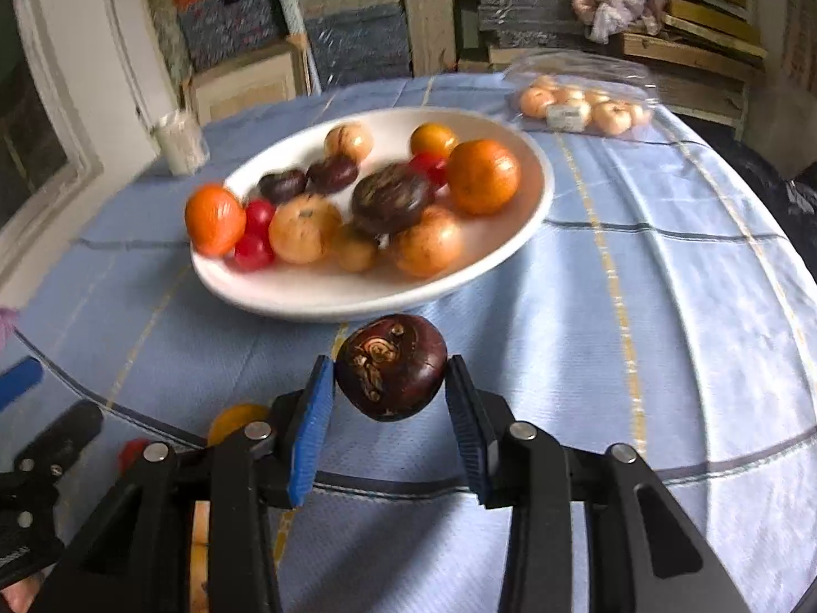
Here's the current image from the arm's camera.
**Measuring each object's horizontal distance from the right edge of the image, which is farther, the orange fruit located at [214, 213] or the dark round fruit located at [389, 365]?
[1] the dark round fruit
[2] the orange fruit**
2

**If arms enter from the left and right edges of the photo and the nearer arm always does the grasp, should the right arm take the orange fruit located at [214, 213]?
[1] no
[2] yes**
1

